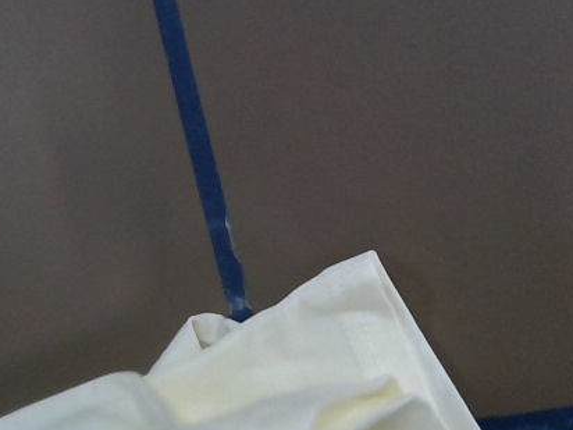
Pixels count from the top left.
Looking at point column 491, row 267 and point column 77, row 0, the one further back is point column 77, row 0.
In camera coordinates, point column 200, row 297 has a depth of 25.8 cm.
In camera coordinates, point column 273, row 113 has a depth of 24.5 cm.
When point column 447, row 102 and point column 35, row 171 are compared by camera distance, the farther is point column 35, row 171.
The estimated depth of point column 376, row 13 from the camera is 23.0 cm.
